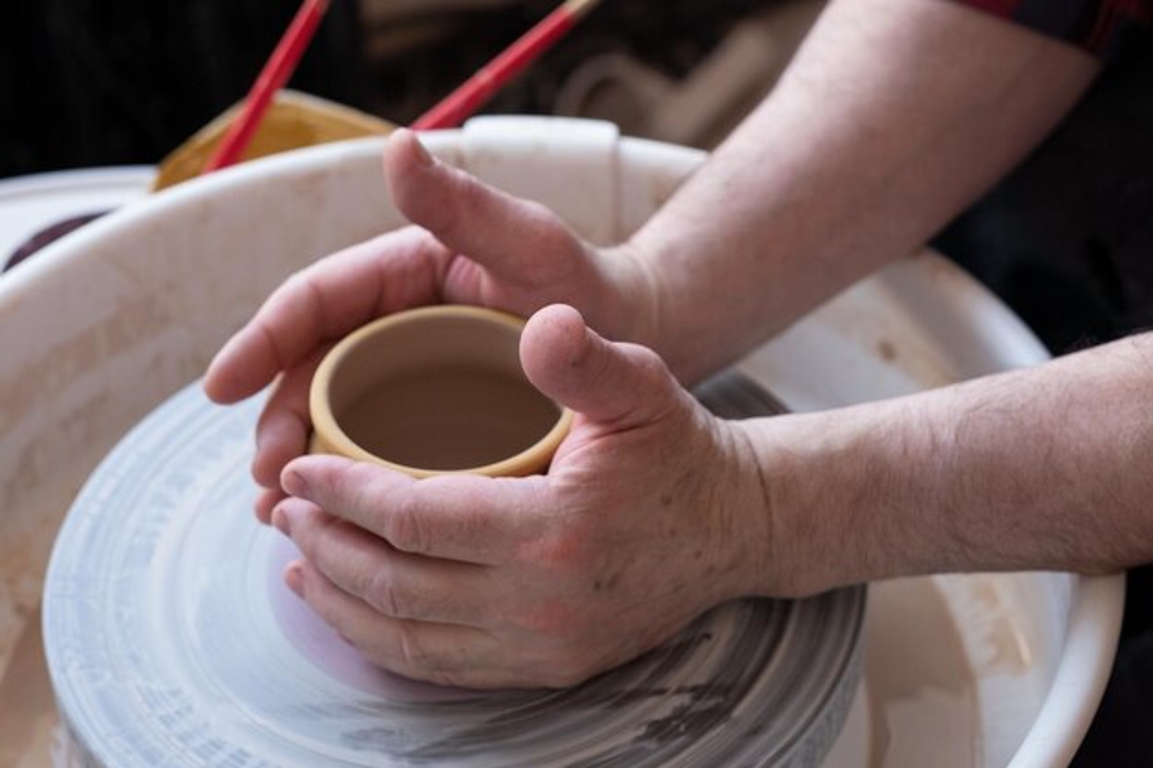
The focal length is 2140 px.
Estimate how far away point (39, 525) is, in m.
0.89
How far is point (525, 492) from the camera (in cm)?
69.6
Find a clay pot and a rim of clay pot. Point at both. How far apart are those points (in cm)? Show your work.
Clay pot: at (435, 396), depth ~ 81.5 cm
Rim of clay pot: at (404, 319), depth ~ 78.7 cm
Offset in the image plane ~ 3.0 cm
Depth offset = 81.5 - 78.7 = 2.8 cm
Total distance = sqrt(offset in the image plane**2 + depth offset**2) = sqrt(3.0**2 + 2.8**2) = 4.1 cm
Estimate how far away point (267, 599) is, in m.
0.78
